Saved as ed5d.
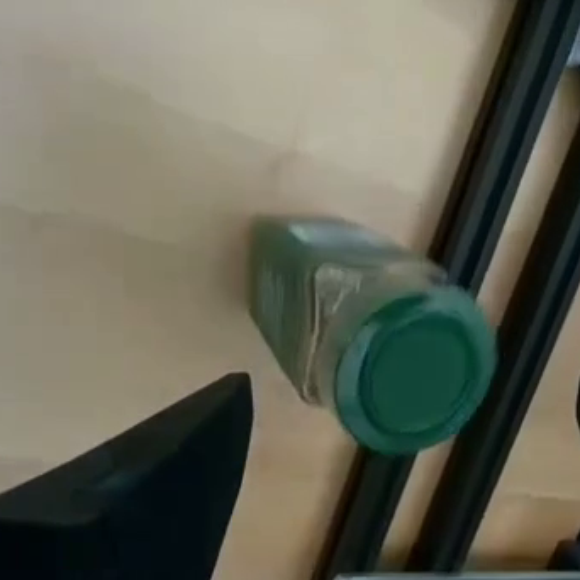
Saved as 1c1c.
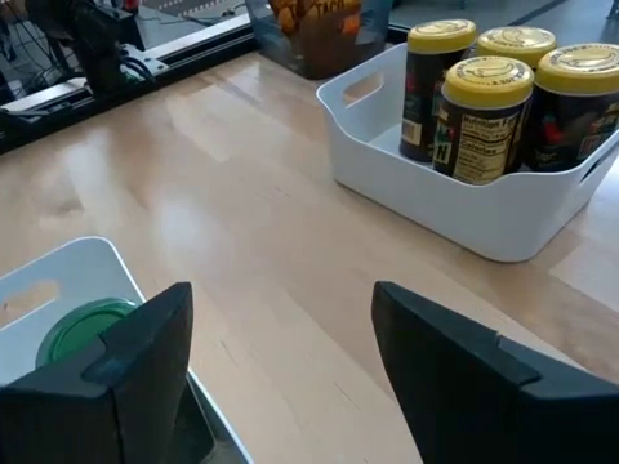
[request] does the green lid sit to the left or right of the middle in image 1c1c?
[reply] left
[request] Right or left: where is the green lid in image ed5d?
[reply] right
